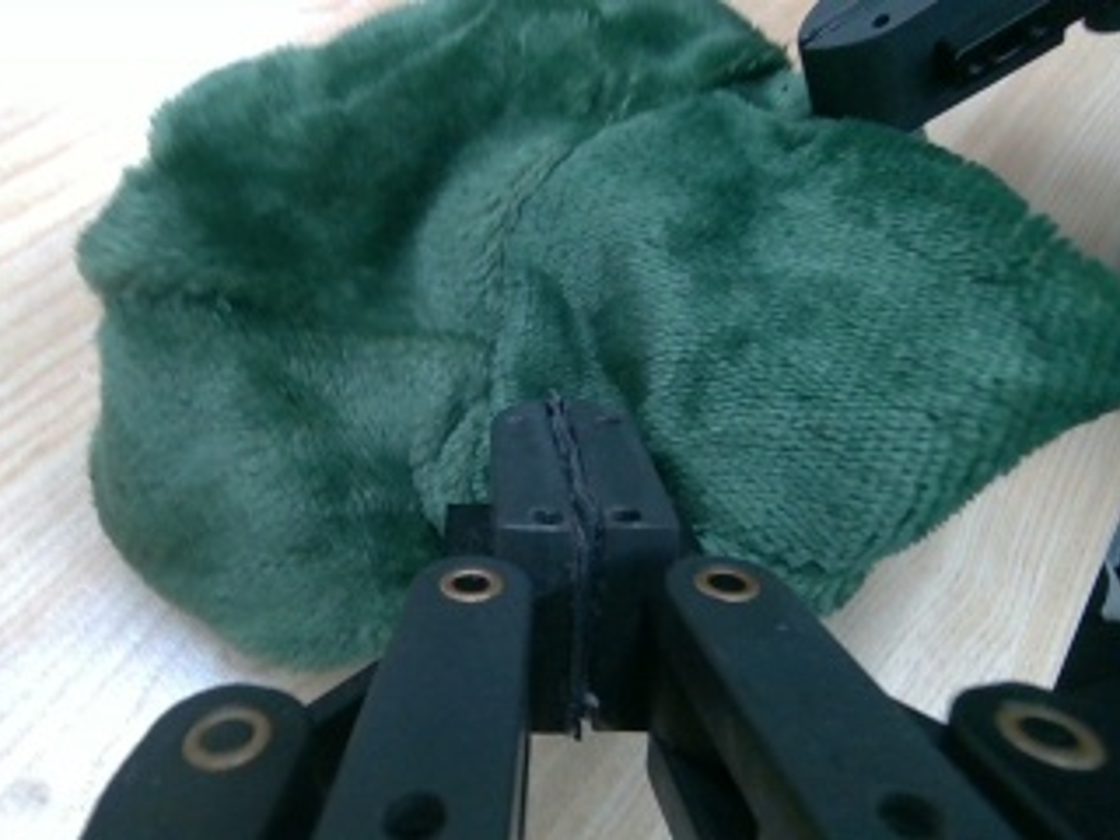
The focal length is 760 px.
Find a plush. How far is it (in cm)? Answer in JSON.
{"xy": [470, 299], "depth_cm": 11.8}
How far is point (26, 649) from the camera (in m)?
0.133
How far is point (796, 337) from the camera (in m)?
0.095
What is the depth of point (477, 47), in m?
0.140
